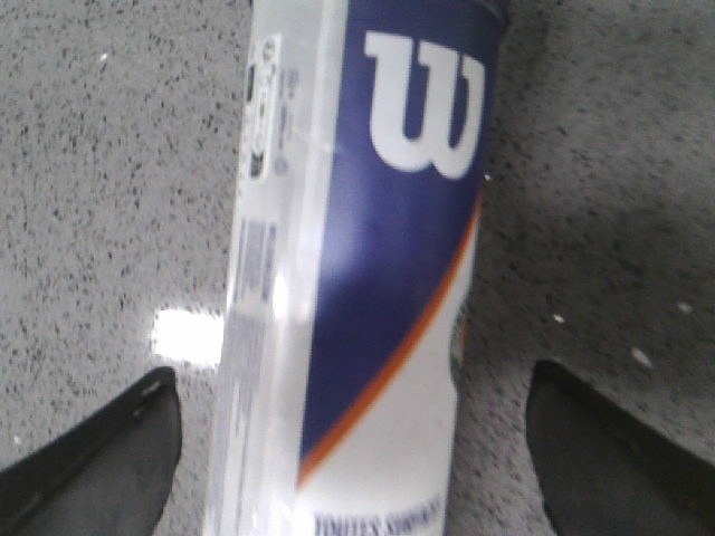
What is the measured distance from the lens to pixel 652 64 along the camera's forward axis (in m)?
0.190

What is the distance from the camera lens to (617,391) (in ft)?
0.633

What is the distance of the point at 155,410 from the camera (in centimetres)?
9.8

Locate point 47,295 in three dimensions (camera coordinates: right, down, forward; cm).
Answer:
(-12.9, 1.6, 22.7)

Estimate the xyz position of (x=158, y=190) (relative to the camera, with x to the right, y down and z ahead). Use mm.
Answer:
(-81, -26, 219)

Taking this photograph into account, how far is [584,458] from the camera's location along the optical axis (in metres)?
0.090

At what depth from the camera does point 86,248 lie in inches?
8.80

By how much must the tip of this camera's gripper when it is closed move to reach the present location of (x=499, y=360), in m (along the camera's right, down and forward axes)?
(0.050, 0.006, 0.083)

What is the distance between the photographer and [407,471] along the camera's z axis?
11.6cm

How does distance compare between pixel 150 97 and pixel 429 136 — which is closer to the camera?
pixel 429 136

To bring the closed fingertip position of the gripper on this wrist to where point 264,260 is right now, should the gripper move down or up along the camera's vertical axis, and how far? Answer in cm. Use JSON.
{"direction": "up", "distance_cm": 3.1}

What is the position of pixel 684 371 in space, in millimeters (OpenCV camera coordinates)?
(110, 39, 189)

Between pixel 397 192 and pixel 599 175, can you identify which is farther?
pixel 599 175

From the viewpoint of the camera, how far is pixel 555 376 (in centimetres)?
10.5

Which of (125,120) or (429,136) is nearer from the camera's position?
(429,136)

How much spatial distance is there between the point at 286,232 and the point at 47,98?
0.575ft

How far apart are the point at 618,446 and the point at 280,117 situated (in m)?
0.085

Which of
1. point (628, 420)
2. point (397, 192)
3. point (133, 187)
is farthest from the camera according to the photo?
point (133, 187)

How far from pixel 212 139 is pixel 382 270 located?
133 mm

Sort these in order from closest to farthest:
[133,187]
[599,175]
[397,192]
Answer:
[397,192], [599,175], [133,187]

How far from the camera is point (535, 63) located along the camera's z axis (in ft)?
0.645

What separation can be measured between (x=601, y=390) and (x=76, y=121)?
229 mm

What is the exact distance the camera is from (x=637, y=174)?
0.625ft

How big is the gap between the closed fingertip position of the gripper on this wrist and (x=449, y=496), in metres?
0.109

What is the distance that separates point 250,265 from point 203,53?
13.4 centimetres

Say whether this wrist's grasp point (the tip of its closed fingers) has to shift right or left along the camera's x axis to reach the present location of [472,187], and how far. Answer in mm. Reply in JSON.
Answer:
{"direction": "right", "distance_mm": 24}

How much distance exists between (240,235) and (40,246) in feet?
0.482
